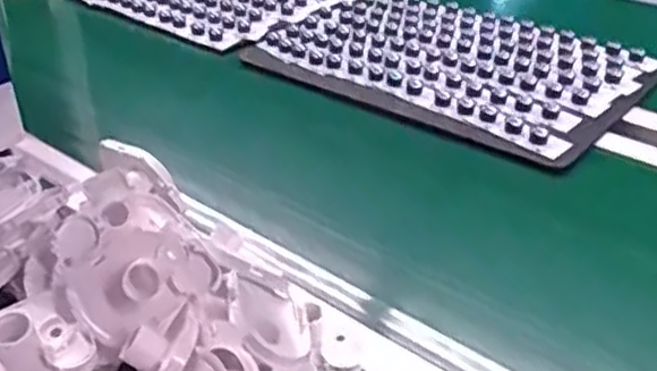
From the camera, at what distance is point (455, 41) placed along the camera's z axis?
105.0cm

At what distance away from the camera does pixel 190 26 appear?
1102mm

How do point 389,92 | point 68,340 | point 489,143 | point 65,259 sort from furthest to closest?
1. point 389,92
2. point 489,143
3. point 65,259
4. point 68,340

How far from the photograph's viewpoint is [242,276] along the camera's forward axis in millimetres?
565

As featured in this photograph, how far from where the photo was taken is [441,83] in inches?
37.38

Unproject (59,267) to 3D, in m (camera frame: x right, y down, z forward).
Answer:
(-0.201, 0.061, 0.565)

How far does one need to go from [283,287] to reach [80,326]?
0.154 metres

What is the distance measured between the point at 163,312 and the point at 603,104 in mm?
612

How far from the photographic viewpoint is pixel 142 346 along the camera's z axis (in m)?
0.514

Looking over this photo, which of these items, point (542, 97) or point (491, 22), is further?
point (491, 22)

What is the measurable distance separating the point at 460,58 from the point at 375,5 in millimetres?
217

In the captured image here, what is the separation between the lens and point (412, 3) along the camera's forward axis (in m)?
1.168

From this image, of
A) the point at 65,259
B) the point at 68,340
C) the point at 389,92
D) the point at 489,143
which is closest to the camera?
the point at 68,340

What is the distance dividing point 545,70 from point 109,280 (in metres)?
0.649

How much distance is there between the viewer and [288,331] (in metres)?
0.554

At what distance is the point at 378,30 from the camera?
3.531 ft

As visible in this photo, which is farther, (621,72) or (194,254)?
(621,72)

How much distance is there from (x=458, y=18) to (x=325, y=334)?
0.662 m

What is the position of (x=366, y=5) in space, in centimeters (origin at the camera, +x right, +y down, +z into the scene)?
(5.8, -27.6, 116.4)

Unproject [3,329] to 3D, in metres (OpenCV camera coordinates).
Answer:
(-0.212, 0.094, 0.494)

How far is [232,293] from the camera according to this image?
54.7 centimetres

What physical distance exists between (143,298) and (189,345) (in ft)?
0.174
